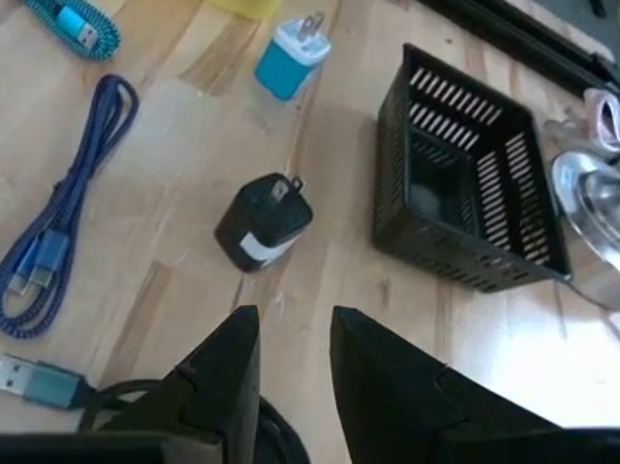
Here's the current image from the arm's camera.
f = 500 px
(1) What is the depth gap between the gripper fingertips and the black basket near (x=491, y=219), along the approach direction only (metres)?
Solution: 0.236
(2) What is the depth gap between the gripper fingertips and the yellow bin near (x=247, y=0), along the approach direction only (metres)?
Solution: 0.307
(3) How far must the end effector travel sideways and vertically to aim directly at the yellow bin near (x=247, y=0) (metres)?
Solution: left: 0.018 and up: 0.095
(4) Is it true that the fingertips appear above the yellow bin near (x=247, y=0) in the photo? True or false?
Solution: false
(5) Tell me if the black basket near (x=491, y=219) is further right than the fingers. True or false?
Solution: true
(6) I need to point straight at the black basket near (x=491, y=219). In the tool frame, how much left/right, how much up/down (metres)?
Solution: right: 0.152 and down: 0.049
